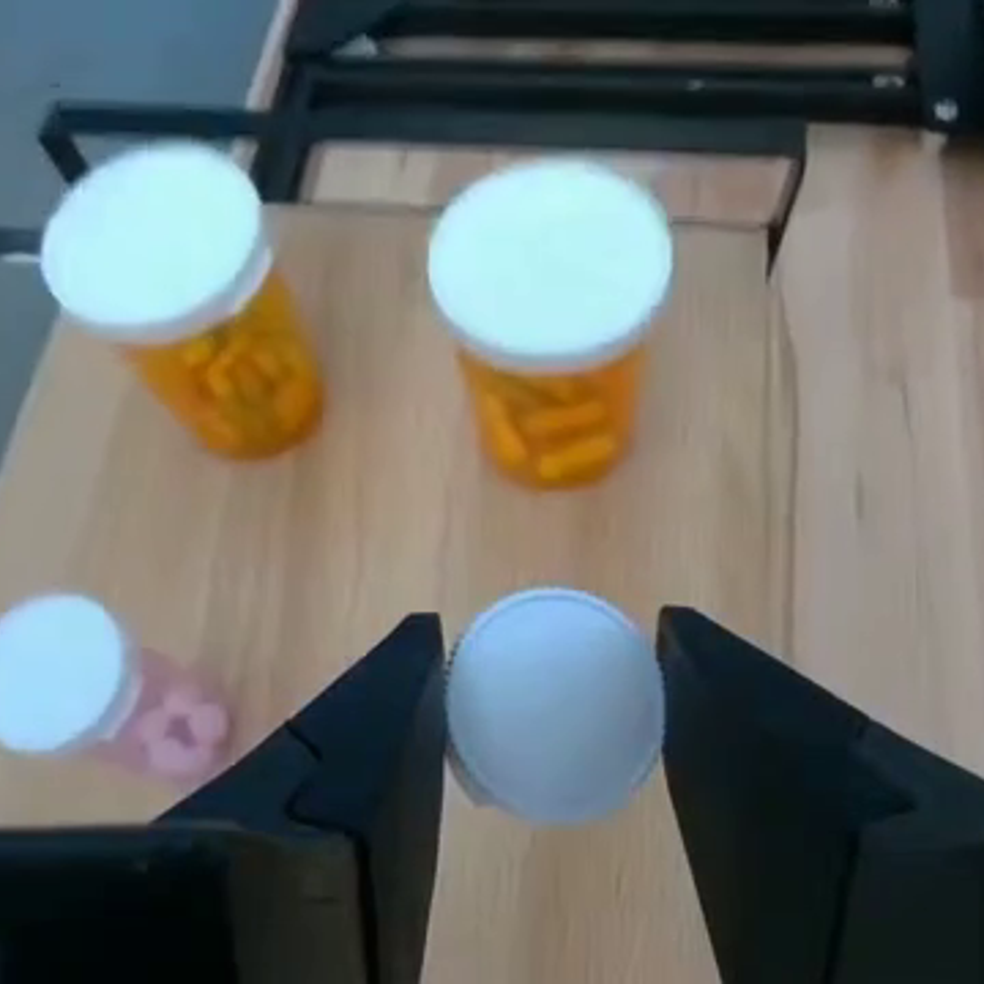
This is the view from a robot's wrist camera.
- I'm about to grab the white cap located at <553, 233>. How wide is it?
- Just about 0.044 m.
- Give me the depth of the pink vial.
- Close to 0.143 m.
